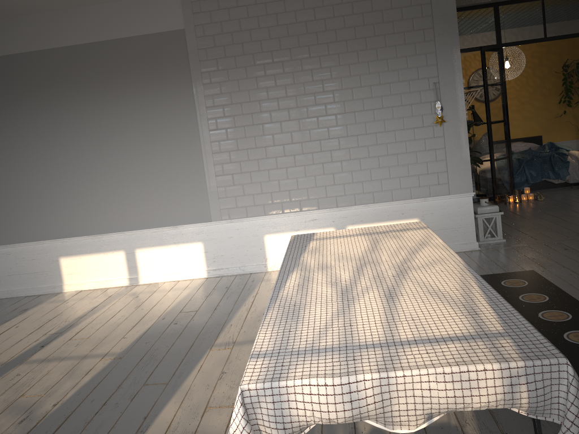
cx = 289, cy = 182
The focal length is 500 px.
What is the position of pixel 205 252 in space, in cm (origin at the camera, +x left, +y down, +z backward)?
(90, 75, -539)

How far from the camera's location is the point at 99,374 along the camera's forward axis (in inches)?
129

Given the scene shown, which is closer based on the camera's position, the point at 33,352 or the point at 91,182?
the point at 33,352

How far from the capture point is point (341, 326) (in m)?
1.57

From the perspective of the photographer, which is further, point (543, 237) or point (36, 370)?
point (543, 237)

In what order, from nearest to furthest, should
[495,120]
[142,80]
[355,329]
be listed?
1. [355,329]
2. [142,80]
3. [495,120]

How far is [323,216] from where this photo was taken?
525 centimetres

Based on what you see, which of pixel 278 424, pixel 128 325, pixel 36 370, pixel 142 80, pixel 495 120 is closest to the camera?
pixel 278 424

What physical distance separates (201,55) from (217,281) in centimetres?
234

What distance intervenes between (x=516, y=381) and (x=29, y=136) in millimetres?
5469

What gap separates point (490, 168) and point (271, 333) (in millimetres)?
7004

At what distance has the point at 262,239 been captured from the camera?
532cm

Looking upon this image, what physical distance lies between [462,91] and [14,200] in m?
4.89

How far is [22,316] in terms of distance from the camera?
15.8 ft

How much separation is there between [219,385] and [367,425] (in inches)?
38.1

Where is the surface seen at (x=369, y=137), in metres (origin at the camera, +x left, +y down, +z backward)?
(-0.82, -0.47, -5.10)

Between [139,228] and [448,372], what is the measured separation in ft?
15.3

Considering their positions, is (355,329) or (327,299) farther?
(327,299)

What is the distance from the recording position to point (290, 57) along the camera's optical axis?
5.08m

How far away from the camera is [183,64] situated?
520 centimetres

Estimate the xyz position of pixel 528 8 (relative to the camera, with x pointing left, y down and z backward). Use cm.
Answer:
(-358, -261, -750)

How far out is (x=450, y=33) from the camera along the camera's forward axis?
16.2 ft

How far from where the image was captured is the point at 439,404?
1225mm
